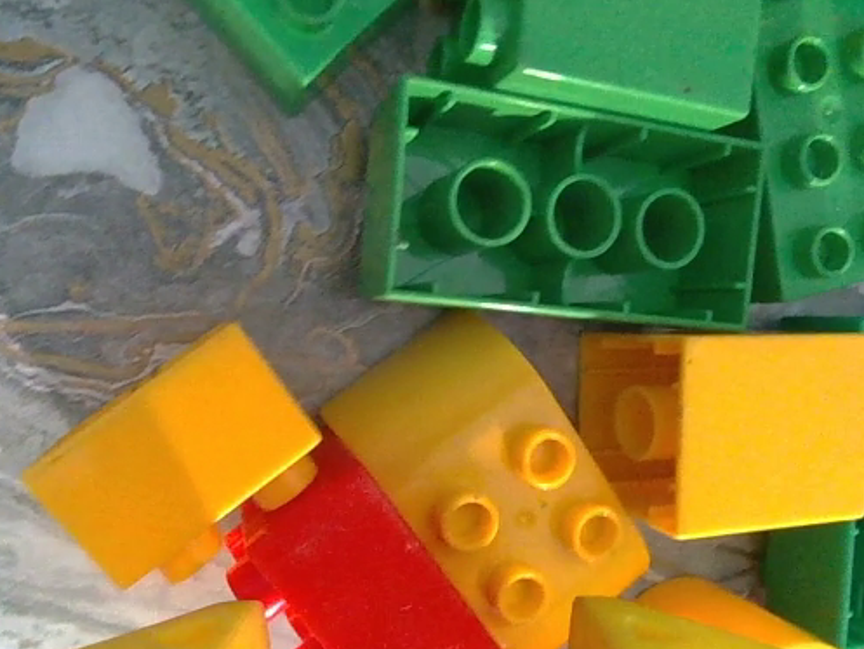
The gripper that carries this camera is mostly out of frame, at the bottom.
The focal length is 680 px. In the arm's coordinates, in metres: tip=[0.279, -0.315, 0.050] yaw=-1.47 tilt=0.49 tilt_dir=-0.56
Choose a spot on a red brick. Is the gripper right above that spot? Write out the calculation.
Red brick: pixel (398, 641)
Going straight down, the gripper lands at: (408, 626)
Error right in the picture ≈ -0.001 m
Error up in the picture ≈ -0.002 m
Picture right, in the arm's axes = (cos(yaw), sin(yaw)) = (cos(-1.47), sin(-1.47)) = (0.101, -0.995)
Picture up, in the arm's axes = (-sin(yaw), cos(yaw)) = (0.995, 0.101)
Move = error right × picture right + error up × picture up = -0.001 × (0.101, -0.995) + (-0.002) × (0.995, 0.101) = (-0.002, 0.001) m
New position = tip + move = (0.279, -0.315) + (-0.002, 0.001) = (0.277, -0.314) m
Distance to move = √((-0.002)² + 0.001²) = 0.002 m
Lined up (within 0.02 m)? 0.002 < 0.02, so yes
